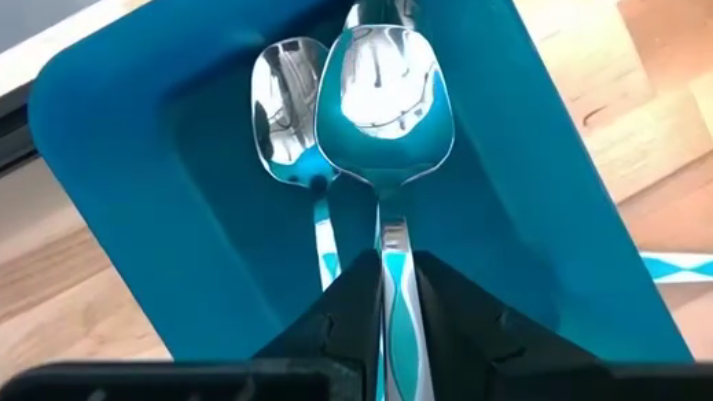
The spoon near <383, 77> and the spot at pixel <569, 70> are 0.102 m apart.
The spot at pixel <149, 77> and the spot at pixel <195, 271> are 0.068 m apart.
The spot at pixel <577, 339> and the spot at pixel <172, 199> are 0.177 m apart.
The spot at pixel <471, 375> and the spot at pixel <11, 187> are 0.194 m apart.
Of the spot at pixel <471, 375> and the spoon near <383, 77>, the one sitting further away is the spoon near <383, 77>.
